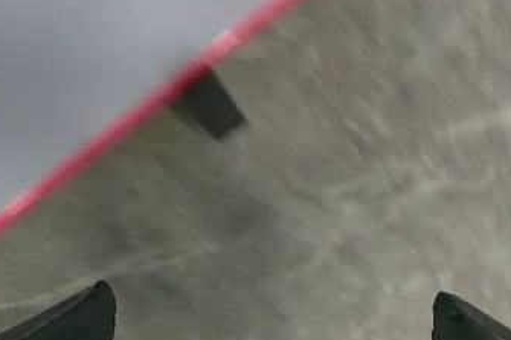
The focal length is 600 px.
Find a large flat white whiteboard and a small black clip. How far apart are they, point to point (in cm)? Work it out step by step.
Large flat white whiteboard: pixel (8, 0), depth: about 18.7 cm
Small black clip: pixel (209, 102), depth: about 19.5 cm
Offset across the image: about 7.0 cm
Depth offset = 19.5 - 18.7 = 0.8 cm
Distance = sqrt(offset across the image^2 + depth offset^2) = sqrt(7.0^2 + 0.8^2) = 7.0 cm
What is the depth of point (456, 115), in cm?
25.8
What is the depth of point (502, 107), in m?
0.265
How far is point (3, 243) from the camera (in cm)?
21.4
